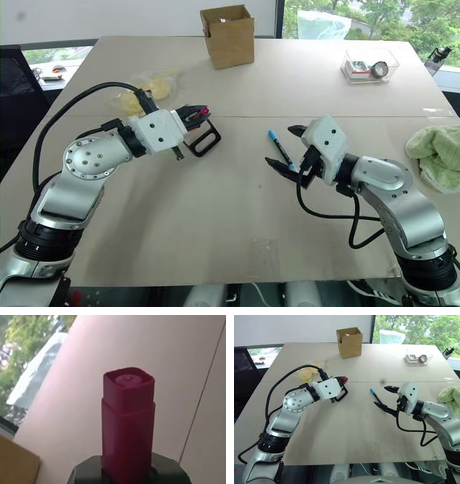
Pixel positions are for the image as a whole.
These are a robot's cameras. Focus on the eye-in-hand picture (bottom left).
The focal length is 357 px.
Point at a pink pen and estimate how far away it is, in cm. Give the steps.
Location: (128, 397)
Endpoints: (102, 437), (152, 437)
Size in the image = 152 - 102 = 50 px
True size ≈ 1.1 cm
Distance from the camera = focal length × true size / size in the image = 357 × 1.1 / 50 = 7.9 cm
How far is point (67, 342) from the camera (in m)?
0.703
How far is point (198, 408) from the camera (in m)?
0.299
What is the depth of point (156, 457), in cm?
8.4
